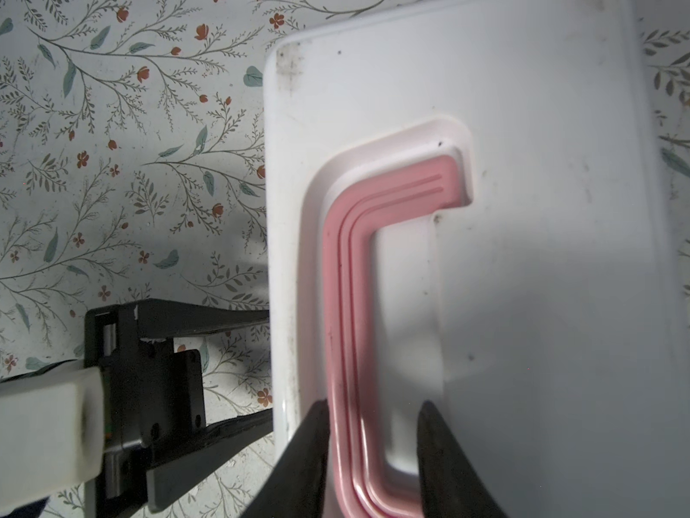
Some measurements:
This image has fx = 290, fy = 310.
Prompt: Would the hand remain short of the pink handle at 346,269 following a 6 centimetres forward move along its axis? Answer yes or no.
Response: no

Prompt: Which way, up or down in its own camera frame, should the end effector shift to point directly at the pink handle at 346,269?
Response: up

Prompt: The gripper needs to line up with the pink handle at 346,269; what side-to-side move does that take? Round it. Say it as you would aloud.
Response: left: one centimetre

